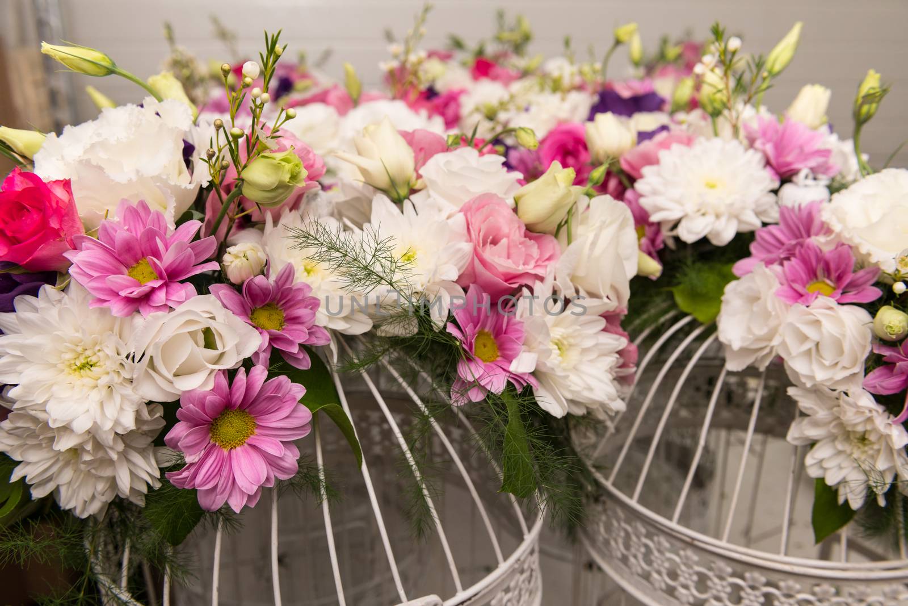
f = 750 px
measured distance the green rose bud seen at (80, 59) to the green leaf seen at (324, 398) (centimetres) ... 19.7
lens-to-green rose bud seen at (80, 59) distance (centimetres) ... 35.5
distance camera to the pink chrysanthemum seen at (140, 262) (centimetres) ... 31.1
